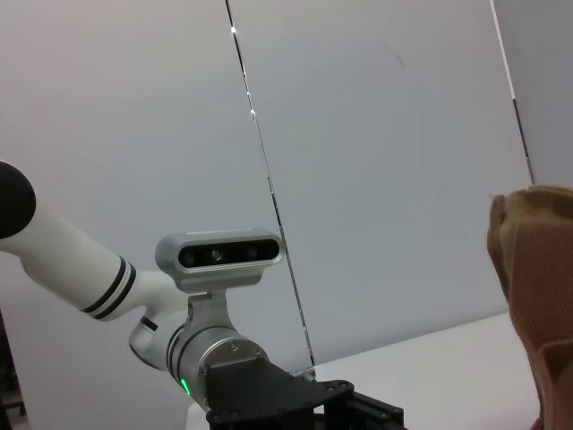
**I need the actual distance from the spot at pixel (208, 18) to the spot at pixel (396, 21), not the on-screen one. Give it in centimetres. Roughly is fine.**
30

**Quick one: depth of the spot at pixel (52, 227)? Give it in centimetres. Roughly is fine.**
45

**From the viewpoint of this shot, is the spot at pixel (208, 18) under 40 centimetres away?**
no

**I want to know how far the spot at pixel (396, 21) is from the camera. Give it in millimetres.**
876

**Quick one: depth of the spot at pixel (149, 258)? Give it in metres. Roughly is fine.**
0.84

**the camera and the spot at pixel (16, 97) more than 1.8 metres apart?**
no

